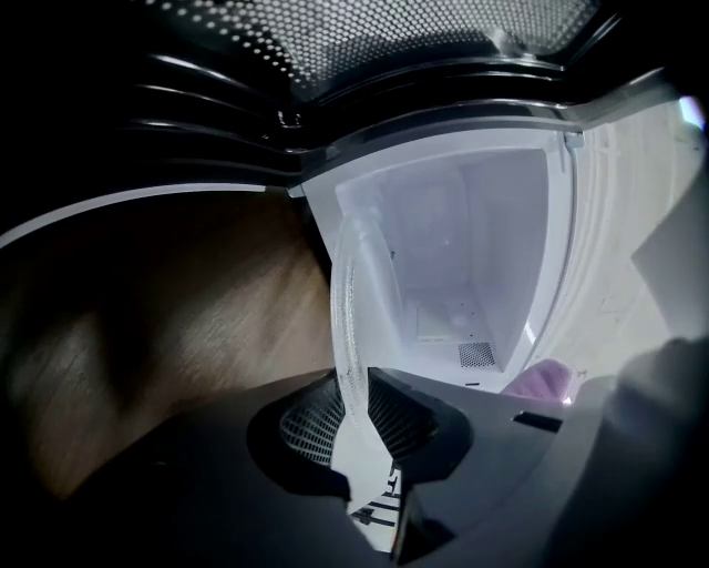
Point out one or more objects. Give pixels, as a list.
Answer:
- clear glass turntable plate (350, 311)

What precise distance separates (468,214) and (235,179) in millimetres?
396

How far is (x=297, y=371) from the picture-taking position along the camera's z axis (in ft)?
0.446

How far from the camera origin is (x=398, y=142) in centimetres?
8.7

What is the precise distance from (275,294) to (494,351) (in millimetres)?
326

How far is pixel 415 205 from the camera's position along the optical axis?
34.8 cm

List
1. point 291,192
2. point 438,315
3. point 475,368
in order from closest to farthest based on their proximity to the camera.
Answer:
1. point 291,192
2. point 475,368
3. point 438,315

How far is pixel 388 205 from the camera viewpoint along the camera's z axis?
1.177 ft

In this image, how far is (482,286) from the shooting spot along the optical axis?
315 mm

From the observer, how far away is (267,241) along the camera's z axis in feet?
0.396

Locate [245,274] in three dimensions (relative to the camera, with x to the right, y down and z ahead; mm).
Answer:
(-74, -8, 102)

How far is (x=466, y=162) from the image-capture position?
222 mm

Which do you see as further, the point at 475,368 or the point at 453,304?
the point at 453,304

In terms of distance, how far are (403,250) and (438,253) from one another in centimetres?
8.7

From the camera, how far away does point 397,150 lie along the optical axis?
3.74 inches

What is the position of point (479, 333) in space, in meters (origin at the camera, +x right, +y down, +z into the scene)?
(0.229, 0.085, 0.261)

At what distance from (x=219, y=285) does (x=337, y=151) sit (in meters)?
0.108

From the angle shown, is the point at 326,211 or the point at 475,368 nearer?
the point at 326,211
